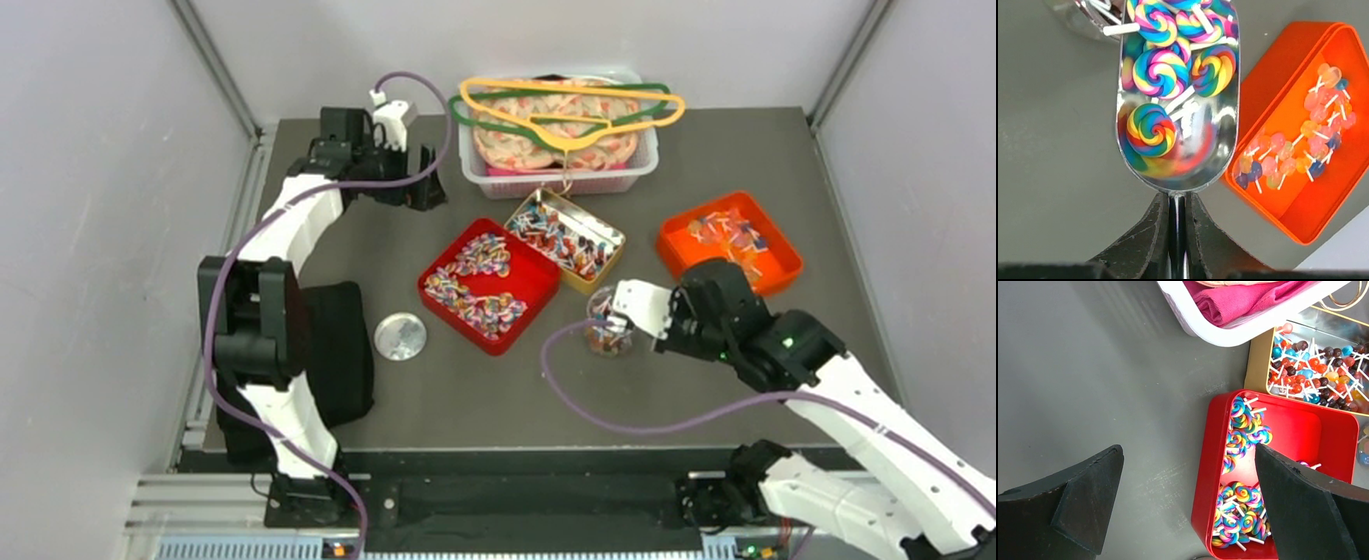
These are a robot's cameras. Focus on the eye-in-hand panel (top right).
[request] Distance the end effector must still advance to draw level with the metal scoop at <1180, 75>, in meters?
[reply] 0.026
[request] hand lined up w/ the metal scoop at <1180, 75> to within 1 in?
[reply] no
